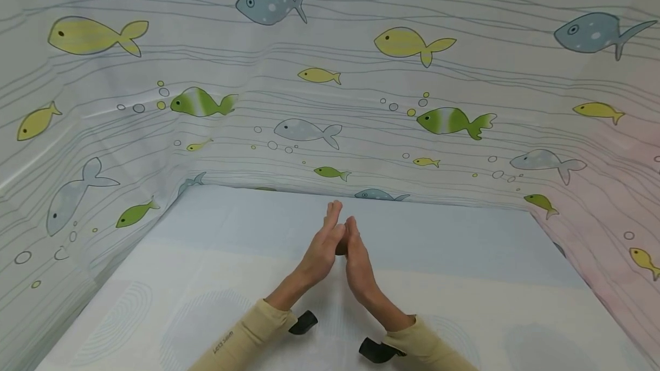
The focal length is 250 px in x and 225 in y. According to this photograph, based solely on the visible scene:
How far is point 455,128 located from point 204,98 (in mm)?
578

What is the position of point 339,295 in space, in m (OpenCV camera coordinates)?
(0.018, 0.238, 0.492)

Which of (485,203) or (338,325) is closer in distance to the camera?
(338,325)

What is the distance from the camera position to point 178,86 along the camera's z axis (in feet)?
1.749

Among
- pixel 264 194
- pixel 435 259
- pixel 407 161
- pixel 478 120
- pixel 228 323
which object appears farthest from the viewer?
pixel 435 259

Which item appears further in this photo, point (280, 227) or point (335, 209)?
point (280, 227)

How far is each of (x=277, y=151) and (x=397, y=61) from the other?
36.8 centimetres

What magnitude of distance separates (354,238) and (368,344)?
17.8 centimetres

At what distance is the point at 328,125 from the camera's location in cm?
62.0

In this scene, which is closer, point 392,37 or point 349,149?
point 392,37

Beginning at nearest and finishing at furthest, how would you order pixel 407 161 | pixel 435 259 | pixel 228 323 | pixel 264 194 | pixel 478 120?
pixel 228 323 < pixel 478 120 < pixel 407 161 < pixel 264 194 < pixel 435 259

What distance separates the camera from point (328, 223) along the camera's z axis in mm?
422

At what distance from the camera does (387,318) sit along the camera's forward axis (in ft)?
1.214

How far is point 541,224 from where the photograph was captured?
0.707 meters

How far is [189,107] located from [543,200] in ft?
3.093

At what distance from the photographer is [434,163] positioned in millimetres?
666

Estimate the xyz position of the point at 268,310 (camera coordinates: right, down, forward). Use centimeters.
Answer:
(-8.5, 19.6, 35.2)

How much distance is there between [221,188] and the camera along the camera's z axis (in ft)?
2.477

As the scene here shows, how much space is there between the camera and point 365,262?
39.7 centimetres

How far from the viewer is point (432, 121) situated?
1.936 feet

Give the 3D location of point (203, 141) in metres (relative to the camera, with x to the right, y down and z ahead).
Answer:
(-0.316, -0.122, 0.633)

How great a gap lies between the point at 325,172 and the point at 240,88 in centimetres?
30.9

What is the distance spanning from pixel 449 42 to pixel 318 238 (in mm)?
472
